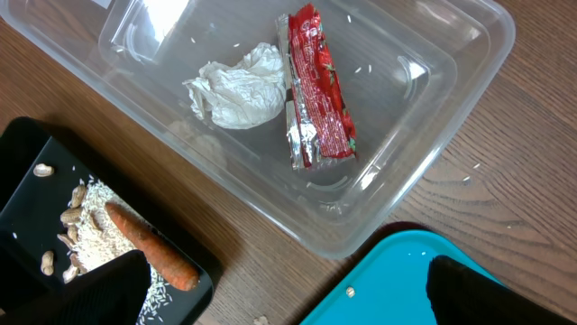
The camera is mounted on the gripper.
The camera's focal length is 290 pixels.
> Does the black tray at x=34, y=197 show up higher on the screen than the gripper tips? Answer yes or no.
yes
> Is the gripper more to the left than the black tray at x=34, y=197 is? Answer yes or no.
no
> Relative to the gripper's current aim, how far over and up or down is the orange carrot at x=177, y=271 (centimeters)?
11.0 left, then 15.1 down
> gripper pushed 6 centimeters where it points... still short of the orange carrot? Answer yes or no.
yes
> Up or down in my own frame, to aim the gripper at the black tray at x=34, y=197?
down
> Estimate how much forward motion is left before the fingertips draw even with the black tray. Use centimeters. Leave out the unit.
21.1
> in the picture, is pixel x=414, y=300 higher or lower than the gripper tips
lower
